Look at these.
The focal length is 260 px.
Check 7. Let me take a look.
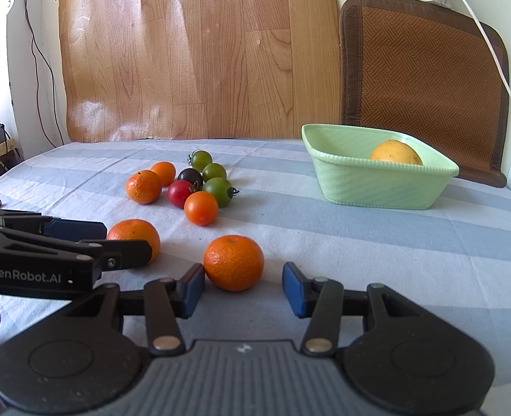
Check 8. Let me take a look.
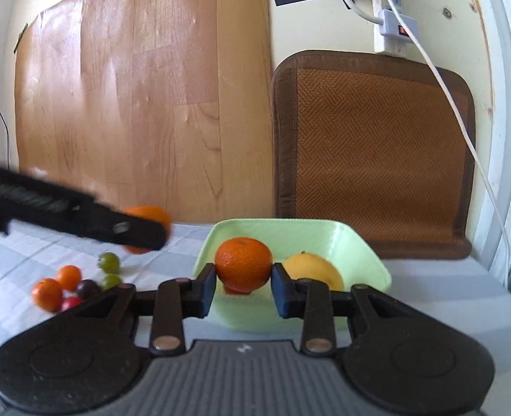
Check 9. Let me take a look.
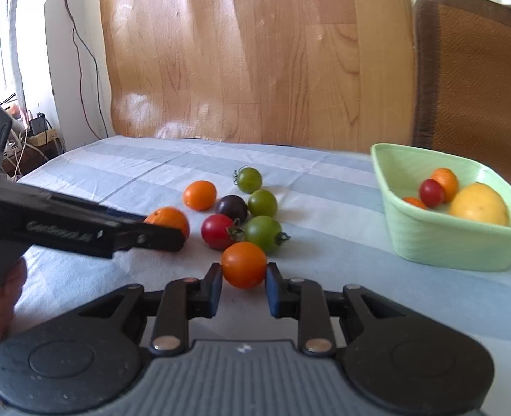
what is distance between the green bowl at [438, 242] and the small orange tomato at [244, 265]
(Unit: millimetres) Approx. 137 mm.
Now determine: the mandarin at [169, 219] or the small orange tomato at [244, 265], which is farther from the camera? The mandarin.
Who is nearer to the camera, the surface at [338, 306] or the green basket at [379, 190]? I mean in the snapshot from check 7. The surface at [338, 306].
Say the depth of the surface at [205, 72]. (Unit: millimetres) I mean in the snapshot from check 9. Approx. 470 mm.
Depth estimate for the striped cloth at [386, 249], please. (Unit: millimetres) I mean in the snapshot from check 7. Approx. 186 mm.
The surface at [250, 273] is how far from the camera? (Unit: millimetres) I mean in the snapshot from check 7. Approx. 136 mm.
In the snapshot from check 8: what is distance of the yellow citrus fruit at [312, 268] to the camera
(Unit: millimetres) Approx. 200 mm.
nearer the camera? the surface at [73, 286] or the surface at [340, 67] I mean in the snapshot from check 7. The surface at [73, 286].
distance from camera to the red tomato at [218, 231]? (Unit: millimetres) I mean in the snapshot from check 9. Approx. 194 mm.
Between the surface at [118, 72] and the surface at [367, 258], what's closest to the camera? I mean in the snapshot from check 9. The surface at [367, 258].
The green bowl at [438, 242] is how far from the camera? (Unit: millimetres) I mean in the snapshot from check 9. Approx. 148 mm.
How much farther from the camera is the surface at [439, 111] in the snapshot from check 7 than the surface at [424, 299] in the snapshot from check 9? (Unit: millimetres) 219 mm.
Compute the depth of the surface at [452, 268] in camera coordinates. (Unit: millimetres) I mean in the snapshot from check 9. Approx. 160 mm.
